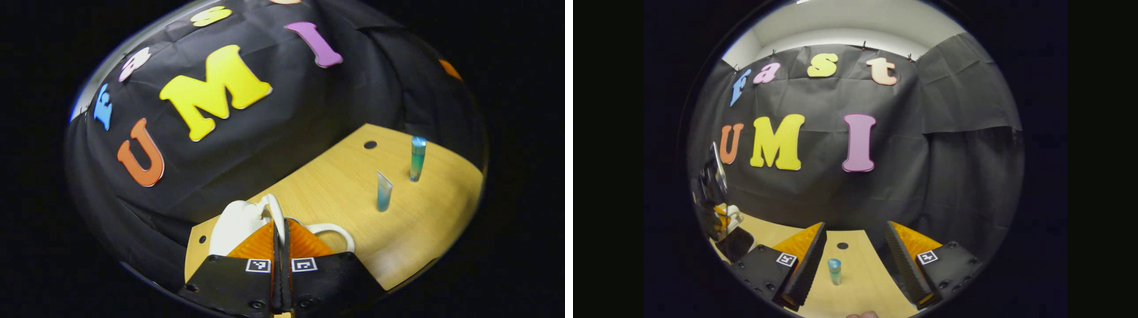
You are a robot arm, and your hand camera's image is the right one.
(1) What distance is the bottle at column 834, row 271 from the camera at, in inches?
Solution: about 12.3 inches
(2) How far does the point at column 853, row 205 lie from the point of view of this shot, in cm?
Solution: about 75.1 centimetres
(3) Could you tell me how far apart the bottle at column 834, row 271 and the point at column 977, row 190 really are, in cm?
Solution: about 70.7 centimetres
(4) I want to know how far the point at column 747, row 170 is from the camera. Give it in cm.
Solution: about 65.4 centimetres
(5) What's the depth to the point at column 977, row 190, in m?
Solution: about 0.499 metres
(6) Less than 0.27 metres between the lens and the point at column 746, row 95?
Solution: no
